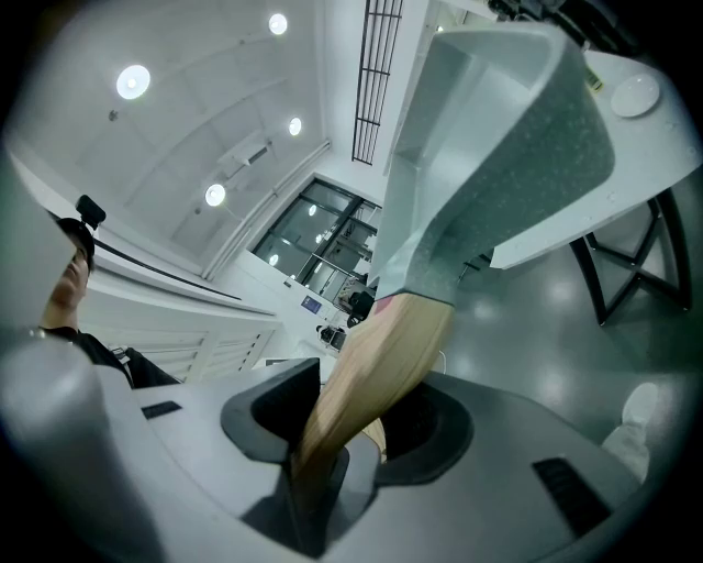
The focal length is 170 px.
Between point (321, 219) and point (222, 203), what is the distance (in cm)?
288.5

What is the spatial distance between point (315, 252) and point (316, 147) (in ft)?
13.133

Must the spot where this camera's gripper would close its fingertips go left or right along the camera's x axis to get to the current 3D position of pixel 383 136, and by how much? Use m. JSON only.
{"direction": "right", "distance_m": 0.990}

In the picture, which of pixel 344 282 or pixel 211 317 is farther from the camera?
pixel 344 282

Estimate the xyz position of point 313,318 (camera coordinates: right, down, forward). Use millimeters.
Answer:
(-913, 954, 4030)

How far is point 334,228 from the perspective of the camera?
16.135 ft

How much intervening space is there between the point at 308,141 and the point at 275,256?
4125 millimetres

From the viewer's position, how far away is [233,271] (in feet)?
13.427

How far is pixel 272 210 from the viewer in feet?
14.884

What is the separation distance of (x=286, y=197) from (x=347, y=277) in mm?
3145

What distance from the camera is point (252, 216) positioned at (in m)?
4.159

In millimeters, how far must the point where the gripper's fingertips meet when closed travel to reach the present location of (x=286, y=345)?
4352

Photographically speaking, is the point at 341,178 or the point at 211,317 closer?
the point at 211,317

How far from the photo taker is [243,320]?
244.7cm

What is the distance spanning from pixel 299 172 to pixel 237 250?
315.0 centimetres

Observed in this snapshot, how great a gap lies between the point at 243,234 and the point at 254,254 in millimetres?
688

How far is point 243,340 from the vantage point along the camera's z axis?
3.214 metres

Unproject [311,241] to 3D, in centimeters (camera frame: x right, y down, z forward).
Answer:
(-115.9, -115.2, 481.7)

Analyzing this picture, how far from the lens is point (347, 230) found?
16.328 ft

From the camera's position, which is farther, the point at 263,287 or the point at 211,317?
the point at 263,287

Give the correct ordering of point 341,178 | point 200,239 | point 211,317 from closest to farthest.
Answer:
point 211,317 < point 200,239 < point 341,178

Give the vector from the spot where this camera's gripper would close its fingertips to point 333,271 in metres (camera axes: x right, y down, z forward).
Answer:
(-0.464, -0.303, 4.490)

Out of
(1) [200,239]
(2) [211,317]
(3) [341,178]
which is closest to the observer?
(2) [211,317]

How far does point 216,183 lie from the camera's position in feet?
10.425

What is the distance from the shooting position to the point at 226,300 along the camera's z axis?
7.320ft

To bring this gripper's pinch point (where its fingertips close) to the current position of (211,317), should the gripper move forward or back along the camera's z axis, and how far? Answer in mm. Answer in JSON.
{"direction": "forward", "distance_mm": 1551}

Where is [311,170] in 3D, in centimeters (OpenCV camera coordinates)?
(-131.5, -369.1, 497.5)
